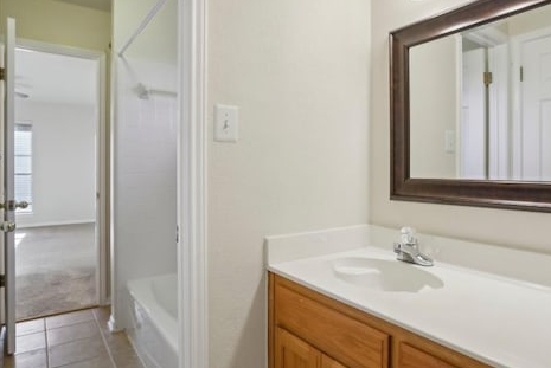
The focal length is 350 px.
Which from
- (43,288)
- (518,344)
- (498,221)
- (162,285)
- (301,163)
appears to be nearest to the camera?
(518,344)

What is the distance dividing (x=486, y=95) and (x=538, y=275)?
2.07 ft

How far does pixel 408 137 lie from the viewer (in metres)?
1.44

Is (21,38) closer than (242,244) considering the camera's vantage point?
No

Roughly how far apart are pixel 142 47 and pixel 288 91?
170 centimetres

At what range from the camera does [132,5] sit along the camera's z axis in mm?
2753

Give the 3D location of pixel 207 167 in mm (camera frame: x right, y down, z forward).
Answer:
(-221, -57, 1200)

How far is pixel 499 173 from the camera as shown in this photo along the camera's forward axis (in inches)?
44.9

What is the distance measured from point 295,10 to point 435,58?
0.59 meters

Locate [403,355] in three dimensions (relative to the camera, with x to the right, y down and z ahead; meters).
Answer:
(0.31, 0.41, 0.83)

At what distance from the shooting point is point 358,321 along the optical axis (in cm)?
94

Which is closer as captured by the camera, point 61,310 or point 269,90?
point 269,90

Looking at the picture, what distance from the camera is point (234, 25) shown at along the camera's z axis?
1.23 metres

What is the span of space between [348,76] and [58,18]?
2.68 metres

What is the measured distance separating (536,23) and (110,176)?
9.50 feet

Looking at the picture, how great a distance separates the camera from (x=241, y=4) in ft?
4.08

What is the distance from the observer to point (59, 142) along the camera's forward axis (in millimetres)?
7398

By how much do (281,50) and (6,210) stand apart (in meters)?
1.86

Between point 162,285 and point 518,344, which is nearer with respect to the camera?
point 518,344

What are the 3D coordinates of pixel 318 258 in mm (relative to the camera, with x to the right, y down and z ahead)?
(176, 298, 1406)

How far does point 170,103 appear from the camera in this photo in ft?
8.85

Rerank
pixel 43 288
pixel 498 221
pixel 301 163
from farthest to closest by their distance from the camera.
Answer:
1. pixel 43 288
2. pixel 301 163
3. pixel 498 221

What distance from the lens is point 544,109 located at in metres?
1.02
